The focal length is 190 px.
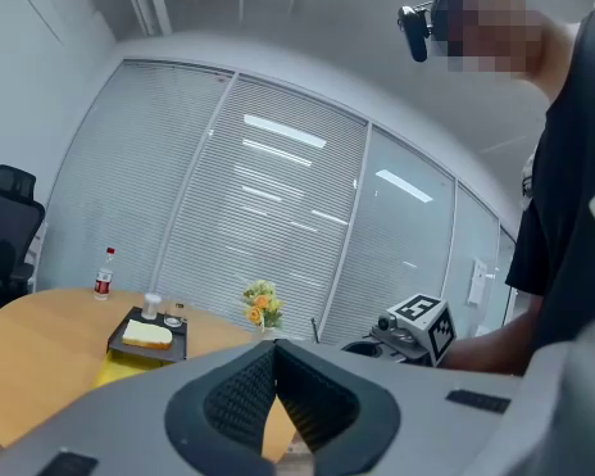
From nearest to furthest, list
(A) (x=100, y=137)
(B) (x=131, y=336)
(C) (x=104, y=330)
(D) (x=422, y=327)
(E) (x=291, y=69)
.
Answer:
(D) (x=422, y=327), (B) (x=131, y=336), (C) (x=104, y=330), (A) (x=100, y=137), (E) (x=291, y=69)

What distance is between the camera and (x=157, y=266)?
38.26 inches

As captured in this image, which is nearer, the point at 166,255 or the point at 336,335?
the point at 166,255

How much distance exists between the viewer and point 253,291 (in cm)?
55.0

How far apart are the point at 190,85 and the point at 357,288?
6.305 feet

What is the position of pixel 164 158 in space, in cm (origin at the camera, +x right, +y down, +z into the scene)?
(-84.4, -52.6, 102.3)

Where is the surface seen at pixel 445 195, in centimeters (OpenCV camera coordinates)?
(140.6, -39.4, 162.3)

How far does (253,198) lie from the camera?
1158 mm

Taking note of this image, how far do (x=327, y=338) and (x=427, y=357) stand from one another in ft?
3.862

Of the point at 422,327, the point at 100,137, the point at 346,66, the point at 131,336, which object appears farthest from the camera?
the point at 346,66

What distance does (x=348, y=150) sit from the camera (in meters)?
1.359

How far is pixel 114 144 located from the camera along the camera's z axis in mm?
923

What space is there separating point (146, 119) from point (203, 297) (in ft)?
4.273

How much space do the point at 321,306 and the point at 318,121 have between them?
1.309 m

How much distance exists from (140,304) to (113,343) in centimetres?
45.9

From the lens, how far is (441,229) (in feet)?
5.169

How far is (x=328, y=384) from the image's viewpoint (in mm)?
67

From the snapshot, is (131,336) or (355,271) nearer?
(131,336)

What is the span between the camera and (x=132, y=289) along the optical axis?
0.926m

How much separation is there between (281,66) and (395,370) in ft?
6.239

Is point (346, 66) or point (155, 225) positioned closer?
point (155, 225)

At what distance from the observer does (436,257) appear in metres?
1.539

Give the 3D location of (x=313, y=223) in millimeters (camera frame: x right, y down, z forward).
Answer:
(104, -91, 1251)
